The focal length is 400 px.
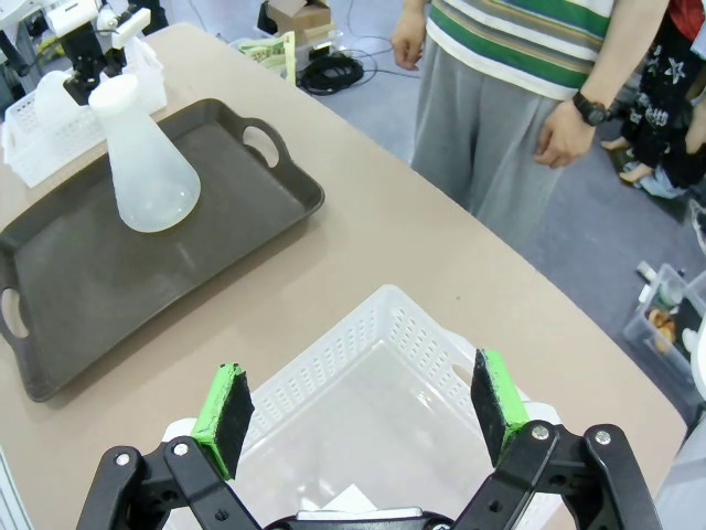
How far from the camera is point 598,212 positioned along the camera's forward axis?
165.2 cm

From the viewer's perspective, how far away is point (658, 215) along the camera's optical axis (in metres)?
1.66

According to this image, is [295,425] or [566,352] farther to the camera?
[566,352]

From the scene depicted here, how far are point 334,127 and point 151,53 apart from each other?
1.135 feet

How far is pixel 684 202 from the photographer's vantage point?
1730 millimetres

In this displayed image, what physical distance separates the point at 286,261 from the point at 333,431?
180 mm

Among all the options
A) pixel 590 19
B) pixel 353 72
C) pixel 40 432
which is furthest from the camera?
pixel 353 72

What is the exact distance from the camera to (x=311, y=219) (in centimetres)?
44.1

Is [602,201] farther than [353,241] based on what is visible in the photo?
Yes

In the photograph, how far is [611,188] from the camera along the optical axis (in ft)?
5.72

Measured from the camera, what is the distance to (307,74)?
2.03 meters

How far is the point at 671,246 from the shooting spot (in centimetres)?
156.3

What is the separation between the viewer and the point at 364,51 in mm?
2276

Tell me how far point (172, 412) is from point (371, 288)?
0.23 metres

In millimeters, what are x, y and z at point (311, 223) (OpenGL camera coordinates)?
(-47, 56, -439)

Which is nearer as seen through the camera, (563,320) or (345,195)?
(563,320)

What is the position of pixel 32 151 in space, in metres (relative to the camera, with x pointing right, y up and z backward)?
(-0.470, 0.179, -0.430)

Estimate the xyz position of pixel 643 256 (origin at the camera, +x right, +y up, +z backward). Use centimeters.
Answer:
(135.0, 8.3, -152.7)

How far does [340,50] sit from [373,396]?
2374mm

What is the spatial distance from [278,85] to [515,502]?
642 millimetres

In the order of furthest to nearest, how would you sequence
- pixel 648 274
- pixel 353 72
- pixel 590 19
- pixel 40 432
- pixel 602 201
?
pixel 353 72 > pixel 602 201 > pixel 648 274 > pixel 590 19 > pixel 40 432

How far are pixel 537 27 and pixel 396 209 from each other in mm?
358

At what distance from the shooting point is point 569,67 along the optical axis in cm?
49.1
